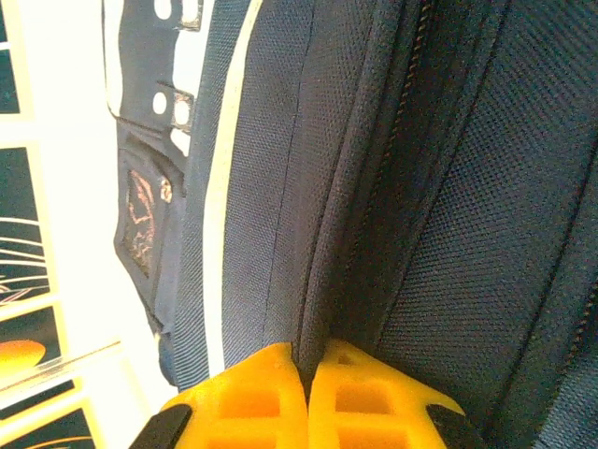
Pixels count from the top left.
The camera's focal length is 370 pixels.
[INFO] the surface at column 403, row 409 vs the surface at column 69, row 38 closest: the surface at column 403, row 409
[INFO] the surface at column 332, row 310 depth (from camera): 0.08 m
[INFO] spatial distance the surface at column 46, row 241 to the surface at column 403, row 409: 0.60 m
